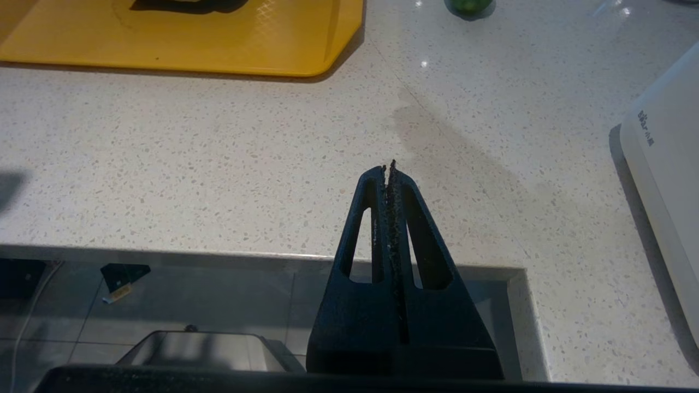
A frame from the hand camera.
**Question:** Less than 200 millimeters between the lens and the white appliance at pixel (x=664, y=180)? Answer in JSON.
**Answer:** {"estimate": false}

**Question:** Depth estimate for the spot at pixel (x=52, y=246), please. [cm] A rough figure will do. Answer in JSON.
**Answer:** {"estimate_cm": 27}

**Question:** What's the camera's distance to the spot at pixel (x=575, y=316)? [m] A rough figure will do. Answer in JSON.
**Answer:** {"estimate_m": 0.25}

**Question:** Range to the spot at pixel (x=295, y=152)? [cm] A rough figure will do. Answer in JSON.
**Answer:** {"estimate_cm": 31}

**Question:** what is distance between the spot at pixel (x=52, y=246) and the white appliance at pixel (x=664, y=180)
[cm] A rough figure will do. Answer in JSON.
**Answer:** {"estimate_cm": 46}

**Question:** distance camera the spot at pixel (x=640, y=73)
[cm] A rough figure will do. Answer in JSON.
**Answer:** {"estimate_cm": 38}

